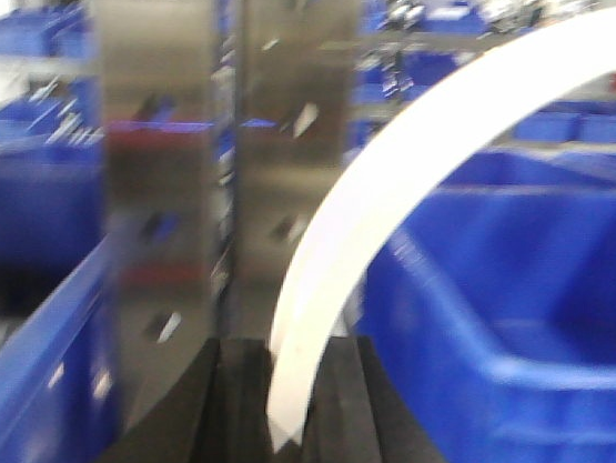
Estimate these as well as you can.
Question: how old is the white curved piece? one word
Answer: Unknown

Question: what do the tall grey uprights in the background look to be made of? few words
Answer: Shiny metal

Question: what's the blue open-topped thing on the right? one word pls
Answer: Bin

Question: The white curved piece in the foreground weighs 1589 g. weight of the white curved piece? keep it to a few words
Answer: 1589 g

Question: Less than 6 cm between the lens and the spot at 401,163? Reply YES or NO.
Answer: NO.

